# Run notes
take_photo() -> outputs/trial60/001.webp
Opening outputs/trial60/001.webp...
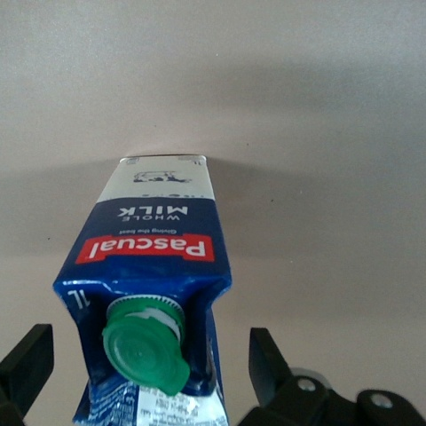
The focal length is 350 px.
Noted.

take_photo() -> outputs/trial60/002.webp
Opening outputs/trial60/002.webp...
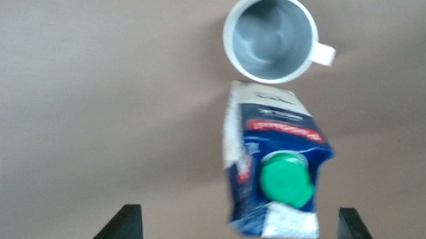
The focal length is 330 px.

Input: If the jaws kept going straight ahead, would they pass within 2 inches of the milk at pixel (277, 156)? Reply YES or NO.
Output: YES.
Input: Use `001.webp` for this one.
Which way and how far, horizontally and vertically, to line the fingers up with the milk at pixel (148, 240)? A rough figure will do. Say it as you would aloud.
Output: Zero inches left; two inches up.
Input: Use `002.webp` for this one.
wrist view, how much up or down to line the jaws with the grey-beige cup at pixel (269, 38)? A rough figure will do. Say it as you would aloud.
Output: Five inches up.
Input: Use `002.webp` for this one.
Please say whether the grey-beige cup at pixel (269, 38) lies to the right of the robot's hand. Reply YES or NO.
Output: YES.
